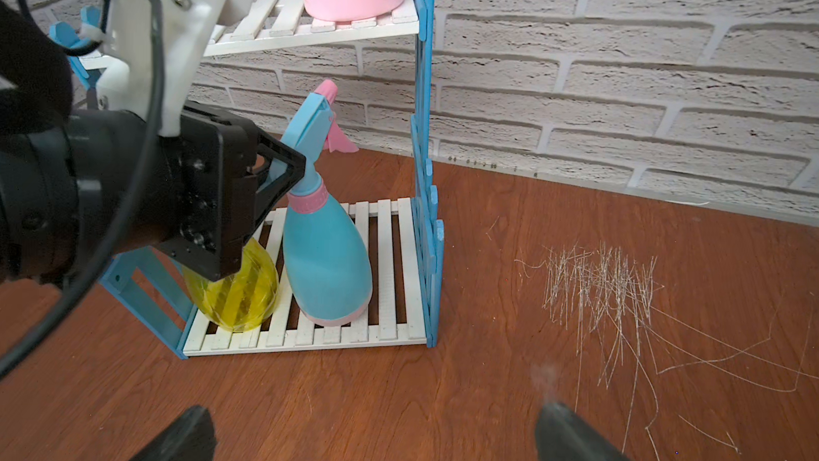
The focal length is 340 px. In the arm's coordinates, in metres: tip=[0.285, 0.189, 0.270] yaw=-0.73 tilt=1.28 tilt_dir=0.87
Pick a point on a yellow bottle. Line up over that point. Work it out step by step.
Yellow bottle: pixel (241, 299)
Spot straight below the gripper: below the image
Error right in the image ≈ -0.173 m
Error up in the image ≈ 0.187 m
Image right, in the arm's axes = (cos(yaw), sin(yaw)) = (cos(-0.73), sin(-0.73)) = (0.745, -0.667)
Image up, in the arm's axes = (-sin(yaw), cos(yaw)) = (0.667, 0.745)
Move = error right · image right + error up · image up = -0.173 · (0.745, -0.667) + 0.187 · (0.667, 0.745) = (-0.004, 0.255) m
New position = tip + move = (0.285, 0.189) + (-0.004, 0.255) = (0.281, 0.444) m
Length of the move = √((-0.004)² + 0.255²) = 0.255 m
Already lined up (within 0.02 m)? 0.255 ≥ 0.02, so no
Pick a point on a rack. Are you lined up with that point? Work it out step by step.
Rack: pixel (330, 34)
Spot straight below the gripper: below the image
Error right in the image ≈ -0.039 m
Error up in the image ≈ 0.263 m
Image right, in the arm's axes = (cos(yaw), sin(yaw)) = (cos(-0.73), sin(-0.73)) = (0.745, -0.667)
Image up, in the arm's axes = (-sin(yaw), cos(yaw)) = (0.667, 0.745)
Move = error right · image right + error up · image up = -0.039 · (0.745, -0.667) + 0.263 · (0.667, 0.745) = (0.146, 0.222) m
New position = tip + move = (0.285, 0.189) + (0.146, 0.222) = (0.431, 0.411) m
Length of the move = √(0.146² + 0.222²) = 0.266 m
Lined up (within 0.02 m)? 0.266 ≥ 0.02, so no
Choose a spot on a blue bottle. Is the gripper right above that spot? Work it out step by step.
Blue bottle: pixel (327, 252)
Spot straight below the gripper: below the image
Error right in the image ≈ -0.059 m
Error up in the image ≈ 0.173 m
Image right, in the arm's axes = (cos(yaw), sin(yaw)) = (cos(-0.73), sin(-0.73)) = (0.745, -0.667)
Image up, in the arm's axes = (-sin(yaw), cos(yaw)) = (0.667, 0.745)
Move = error right · image right + error up · image up = -0.059 · (0.745, -0.667) + 0.173 · (0.667, 0.745) = (0.071, 0.168) m
New position = tip + move = (0.285, 0.189) + (0.071, 0.168) = (0.356, 0.357) m
Length of the move = √(0.071² + 0.168²) = 0.182 m
Lined up (within 0.02 m)? 0.182 ≥ 0.02, so no
